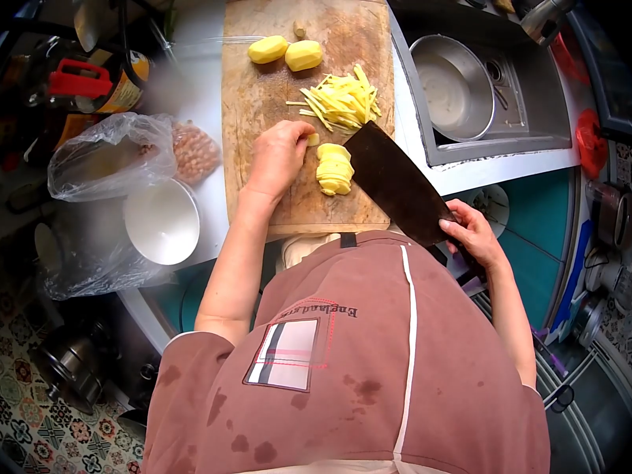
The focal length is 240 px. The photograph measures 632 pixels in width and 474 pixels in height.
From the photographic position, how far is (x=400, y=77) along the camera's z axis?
0.35 m

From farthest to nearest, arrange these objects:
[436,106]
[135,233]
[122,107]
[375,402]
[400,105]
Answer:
[436,106]
[400,105]
[135,233]
[122,107]
[375,402]

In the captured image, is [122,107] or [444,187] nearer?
[122,107]

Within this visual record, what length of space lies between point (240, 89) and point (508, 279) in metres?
0.50

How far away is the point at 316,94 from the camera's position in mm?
322

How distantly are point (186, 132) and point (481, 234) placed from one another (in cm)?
50.2

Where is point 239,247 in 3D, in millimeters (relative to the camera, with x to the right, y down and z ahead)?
(-96, 13, 296)

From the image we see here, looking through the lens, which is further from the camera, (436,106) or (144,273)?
(436,106)

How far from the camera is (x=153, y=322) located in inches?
19.41

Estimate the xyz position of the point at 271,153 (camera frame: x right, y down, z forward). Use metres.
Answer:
(-0.053, -0.103, 0.281)

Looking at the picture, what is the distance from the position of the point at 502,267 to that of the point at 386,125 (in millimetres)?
287

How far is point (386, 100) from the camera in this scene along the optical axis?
34.2 cm

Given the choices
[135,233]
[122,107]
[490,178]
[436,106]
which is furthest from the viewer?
[436,106]

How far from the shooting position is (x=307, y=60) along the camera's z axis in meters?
0.29

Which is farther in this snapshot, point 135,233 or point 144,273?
point 144,273

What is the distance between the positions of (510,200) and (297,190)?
1205mm

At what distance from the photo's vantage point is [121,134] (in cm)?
19.5

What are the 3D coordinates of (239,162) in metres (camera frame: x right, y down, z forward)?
(-0.121, -0.121, 0.363)

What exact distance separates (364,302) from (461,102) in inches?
26.57

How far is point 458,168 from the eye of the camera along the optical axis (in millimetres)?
416

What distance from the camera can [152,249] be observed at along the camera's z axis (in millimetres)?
347

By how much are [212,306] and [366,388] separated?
9.25 inches

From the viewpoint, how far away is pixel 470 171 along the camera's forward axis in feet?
1.38
